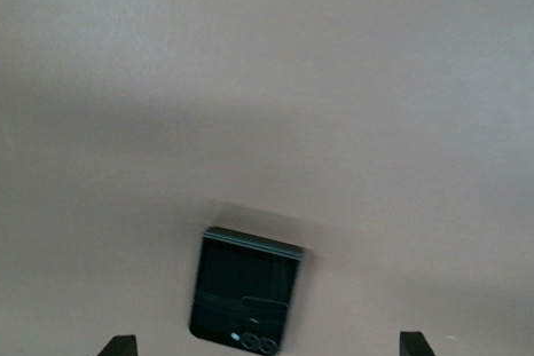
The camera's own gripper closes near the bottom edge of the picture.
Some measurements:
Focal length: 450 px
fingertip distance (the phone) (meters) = 0.151
